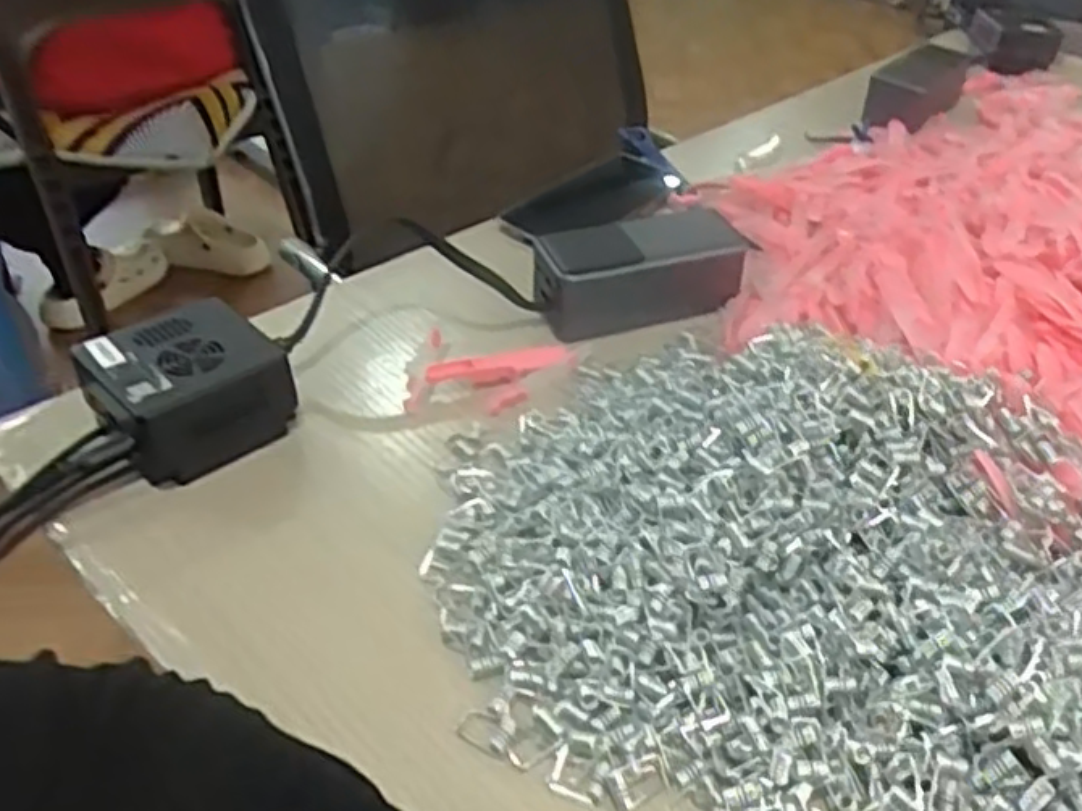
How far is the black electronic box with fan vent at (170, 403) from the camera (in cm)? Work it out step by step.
Edge pixels: (102, 419), (287, 353)
Physical size ~ 9.9 cm
Size in the image = sqrt((287 - 102)**2 + (419 - 353)**2) = 196 px
Focal length ~ 950 px
Depth = focal length * physical size / size in the image = 950 * 9.9 / 196 = 48.0 cm
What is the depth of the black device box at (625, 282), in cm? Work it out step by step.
Edge pixels: (533, 293), (748, 250)
Physical size ~ 14.0 cm
Size in the image = sqrt((748 - 533)**2 + (293 - 250)**2) = 219 px
Depth = focal length * physical size / size in the image = 950 * 14.0 / 219 = 60.7 cm
